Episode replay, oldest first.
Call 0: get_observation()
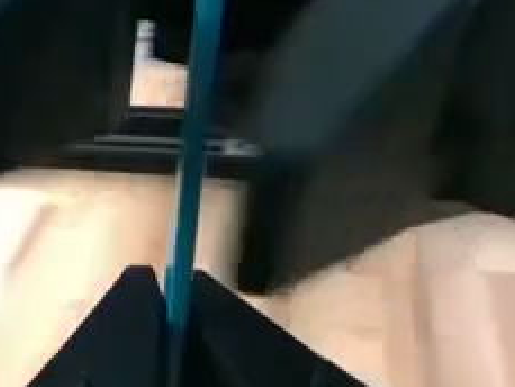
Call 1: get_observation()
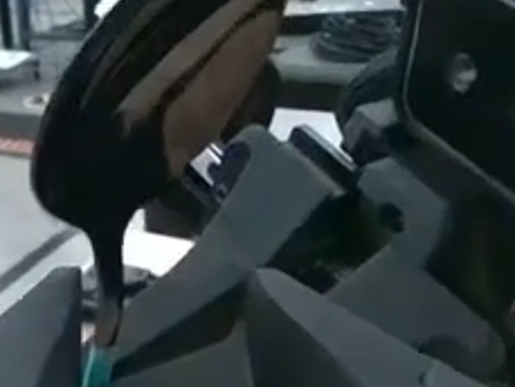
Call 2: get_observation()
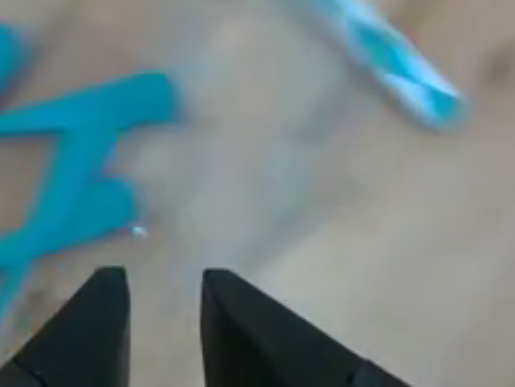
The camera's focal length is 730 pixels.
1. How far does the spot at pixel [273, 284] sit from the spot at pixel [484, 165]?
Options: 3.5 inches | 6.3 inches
3.5 inches
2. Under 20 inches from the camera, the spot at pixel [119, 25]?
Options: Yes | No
Yes
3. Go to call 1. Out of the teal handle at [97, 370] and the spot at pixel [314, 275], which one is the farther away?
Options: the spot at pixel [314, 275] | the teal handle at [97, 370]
the spot at pixel [314, 275]
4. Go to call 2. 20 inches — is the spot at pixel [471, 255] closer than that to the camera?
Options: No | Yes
Yes
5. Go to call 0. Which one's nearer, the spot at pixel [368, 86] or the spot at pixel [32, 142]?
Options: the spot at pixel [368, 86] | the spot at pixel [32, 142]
the spot at pixel [368, 86]
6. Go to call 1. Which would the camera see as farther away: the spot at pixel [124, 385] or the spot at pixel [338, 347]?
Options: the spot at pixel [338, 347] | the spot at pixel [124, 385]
the spot at pixel [124, 385]
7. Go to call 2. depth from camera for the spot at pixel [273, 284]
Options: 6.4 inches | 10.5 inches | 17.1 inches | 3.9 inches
10.5 inches
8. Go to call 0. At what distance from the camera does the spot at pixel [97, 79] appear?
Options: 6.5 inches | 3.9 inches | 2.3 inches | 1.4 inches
3.9 inches
